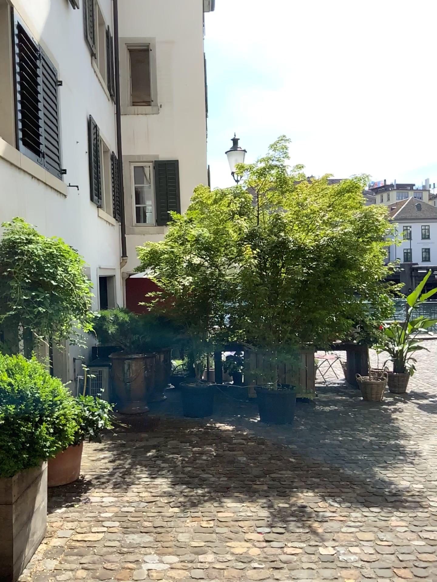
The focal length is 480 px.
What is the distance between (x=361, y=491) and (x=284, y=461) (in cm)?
84

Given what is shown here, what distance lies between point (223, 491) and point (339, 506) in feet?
2.79

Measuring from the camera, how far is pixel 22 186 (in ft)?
15.5

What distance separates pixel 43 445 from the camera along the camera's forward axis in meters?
2.57

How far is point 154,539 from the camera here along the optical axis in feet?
9.57

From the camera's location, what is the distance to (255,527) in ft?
10.1

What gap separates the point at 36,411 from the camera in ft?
8.38

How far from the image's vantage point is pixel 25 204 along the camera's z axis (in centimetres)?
475

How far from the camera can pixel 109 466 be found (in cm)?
422

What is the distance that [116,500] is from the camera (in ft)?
11.4

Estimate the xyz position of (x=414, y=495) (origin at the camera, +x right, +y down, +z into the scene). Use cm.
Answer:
(145, 154, 362)

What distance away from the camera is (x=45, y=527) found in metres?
2.99

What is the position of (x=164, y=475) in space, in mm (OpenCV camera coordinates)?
(-456, 1529, 3984)

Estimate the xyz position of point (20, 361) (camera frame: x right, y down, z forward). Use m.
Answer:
(-1.11, 0.40, 2.70)
